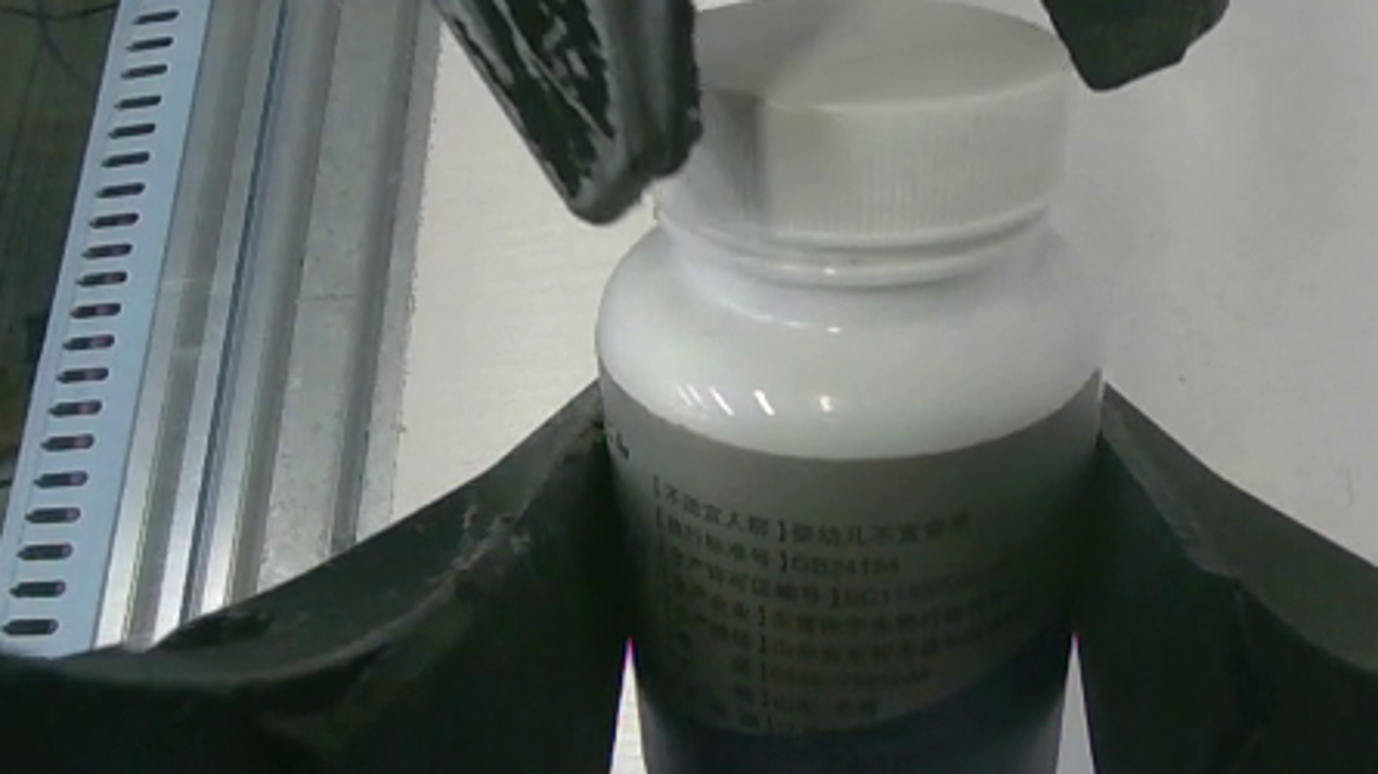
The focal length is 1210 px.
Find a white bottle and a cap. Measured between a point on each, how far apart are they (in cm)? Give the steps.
White bottle: pixel (846, 335), depth ~ 10.2 cm
Cap: pixel (868, 119), depth ~ 9.5 cm
Gap across the image ~ 1.7 cm
Depth gap = 10.2 - 9.5 = 0.7 cm
Total distance = sqrt(gap across the image**2 + depth gap**2) = sqrt(1.7**2 + 0.7**2) = 1.8 cm
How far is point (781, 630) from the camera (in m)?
0.11
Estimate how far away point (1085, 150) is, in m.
0.36
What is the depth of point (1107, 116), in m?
0.36
